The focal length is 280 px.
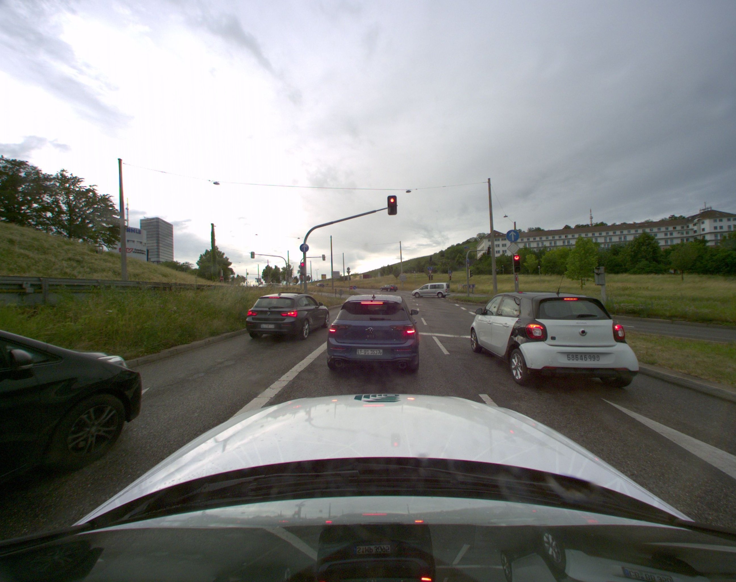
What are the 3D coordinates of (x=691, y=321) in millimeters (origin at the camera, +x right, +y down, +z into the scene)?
(15469, 1532, 13370)

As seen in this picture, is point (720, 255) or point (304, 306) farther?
point (720, 255)

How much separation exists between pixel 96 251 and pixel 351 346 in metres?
41.6

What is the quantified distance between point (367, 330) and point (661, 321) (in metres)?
17.6

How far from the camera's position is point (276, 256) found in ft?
138

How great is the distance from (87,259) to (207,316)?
28400 millimetres

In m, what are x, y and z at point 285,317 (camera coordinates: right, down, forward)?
(-2.57, 0.80, 8.06)

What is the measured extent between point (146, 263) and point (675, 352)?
161 ft

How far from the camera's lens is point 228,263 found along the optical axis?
239 ft

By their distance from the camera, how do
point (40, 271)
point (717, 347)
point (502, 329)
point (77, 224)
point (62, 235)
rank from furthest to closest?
point (77, 224) → point (62, 235) → point (40, 271) → point (717, 347) → point (502, 329)

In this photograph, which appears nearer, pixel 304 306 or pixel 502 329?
pixel 502 329

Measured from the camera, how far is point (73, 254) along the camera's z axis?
85.7ft

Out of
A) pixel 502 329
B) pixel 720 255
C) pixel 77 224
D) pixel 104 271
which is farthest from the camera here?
pixel 720 255

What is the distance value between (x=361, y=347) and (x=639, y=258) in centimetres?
9676

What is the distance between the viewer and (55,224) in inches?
1492

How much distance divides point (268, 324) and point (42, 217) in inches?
1781

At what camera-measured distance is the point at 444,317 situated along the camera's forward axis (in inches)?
607

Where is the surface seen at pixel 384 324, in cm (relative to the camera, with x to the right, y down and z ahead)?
(19, 61, 481)

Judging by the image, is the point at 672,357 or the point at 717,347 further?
the point at 717,347

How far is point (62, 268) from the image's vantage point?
21.7 metres

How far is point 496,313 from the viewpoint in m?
5.65

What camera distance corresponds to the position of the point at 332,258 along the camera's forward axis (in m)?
58.8

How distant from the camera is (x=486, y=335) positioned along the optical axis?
6.07 metres
